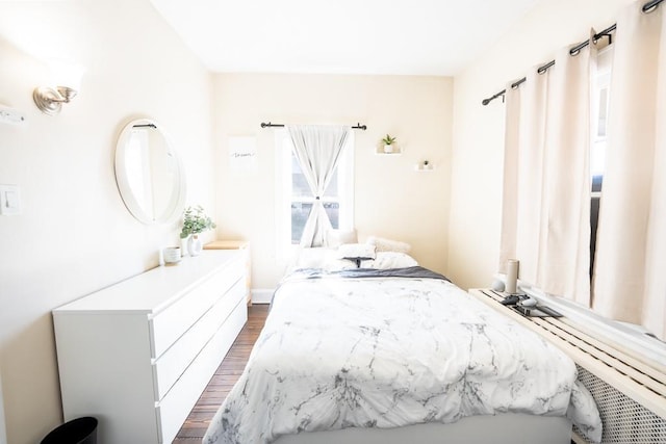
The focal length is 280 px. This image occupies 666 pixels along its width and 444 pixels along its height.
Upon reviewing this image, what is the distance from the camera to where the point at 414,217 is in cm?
342

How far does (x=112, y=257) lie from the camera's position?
167cm

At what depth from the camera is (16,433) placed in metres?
1.13

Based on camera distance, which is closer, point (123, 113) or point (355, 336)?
point (355, 336)

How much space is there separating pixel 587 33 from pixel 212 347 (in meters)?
3.16

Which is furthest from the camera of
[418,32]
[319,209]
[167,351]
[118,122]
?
[319,209]

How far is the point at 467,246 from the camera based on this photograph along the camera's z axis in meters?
3.04

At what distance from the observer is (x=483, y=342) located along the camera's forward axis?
139 centimetres

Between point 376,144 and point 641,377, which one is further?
point 376,144

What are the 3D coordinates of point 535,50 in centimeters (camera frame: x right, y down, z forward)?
(150, -127, 207)

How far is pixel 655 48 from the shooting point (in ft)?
3.99

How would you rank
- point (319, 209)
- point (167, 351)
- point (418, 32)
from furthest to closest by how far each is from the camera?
1. point (319, 209)
2. point (418, 32)
3. point (167, 351)

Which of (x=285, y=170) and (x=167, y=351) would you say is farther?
(x=285, y=170)

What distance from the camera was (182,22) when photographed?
7.50ft

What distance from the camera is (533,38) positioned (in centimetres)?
209

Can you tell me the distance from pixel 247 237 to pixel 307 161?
1169mm

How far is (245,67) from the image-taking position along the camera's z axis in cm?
309

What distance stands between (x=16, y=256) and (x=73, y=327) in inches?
15.3

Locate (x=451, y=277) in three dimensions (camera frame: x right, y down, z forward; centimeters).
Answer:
(145, 68, 343)

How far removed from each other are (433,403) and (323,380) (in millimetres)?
505

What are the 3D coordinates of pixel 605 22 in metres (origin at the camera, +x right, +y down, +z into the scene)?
(1.50, -1.10, 1.54)

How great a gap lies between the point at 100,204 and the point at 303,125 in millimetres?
2177

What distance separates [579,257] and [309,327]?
154 cm
